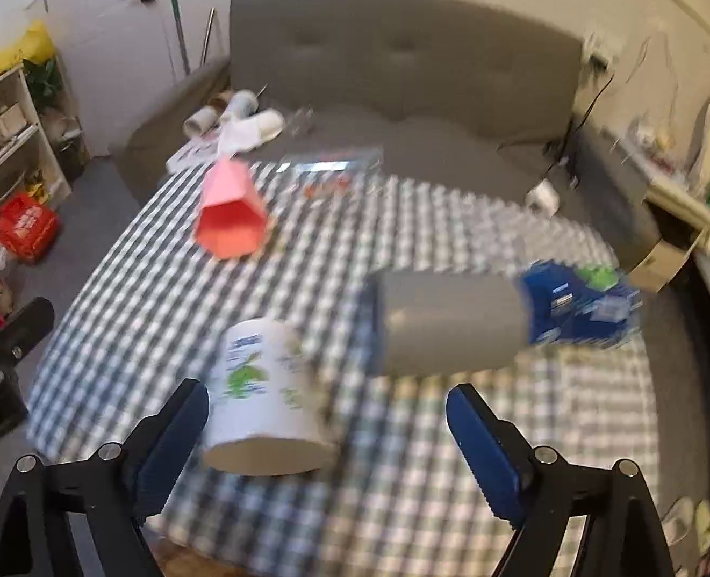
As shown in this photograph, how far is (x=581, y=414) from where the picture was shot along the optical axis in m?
0.21

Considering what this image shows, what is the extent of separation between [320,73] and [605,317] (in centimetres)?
104.0

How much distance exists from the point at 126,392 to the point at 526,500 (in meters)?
0.26

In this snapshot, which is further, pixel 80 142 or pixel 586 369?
pixel 80 142

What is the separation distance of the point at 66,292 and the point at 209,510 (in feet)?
3.83

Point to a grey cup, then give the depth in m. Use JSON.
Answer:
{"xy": [447, 325], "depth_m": 0.189}

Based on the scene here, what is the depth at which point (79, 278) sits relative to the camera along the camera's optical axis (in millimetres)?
897

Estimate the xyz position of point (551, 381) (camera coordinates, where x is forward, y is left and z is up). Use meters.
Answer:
(0.229, -0.162, -0.074)

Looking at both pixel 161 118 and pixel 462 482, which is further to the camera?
pixel 161 118

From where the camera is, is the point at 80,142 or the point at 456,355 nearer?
the point at 456,355

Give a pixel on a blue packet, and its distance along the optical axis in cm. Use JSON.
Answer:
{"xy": [582, 303], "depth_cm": 20.7}

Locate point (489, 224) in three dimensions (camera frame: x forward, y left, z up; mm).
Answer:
(339, -148, 70)

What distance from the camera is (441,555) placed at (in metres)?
0.15

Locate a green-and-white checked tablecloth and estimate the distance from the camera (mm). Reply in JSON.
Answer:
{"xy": [383, 497], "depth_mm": 178}

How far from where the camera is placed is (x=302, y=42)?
836 millimetres

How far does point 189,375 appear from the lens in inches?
8.62

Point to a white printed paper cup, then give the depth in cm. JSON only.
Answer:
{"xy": [265, 395], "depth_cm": 15.4}

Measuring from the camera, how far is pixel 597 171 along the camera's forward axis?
2.320 ft

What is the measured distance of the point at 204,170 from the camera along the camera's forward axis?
386 mm

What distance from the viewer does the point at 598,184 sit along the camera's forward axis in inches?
27.82

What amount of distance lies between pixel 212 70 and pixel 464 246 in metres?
1.07
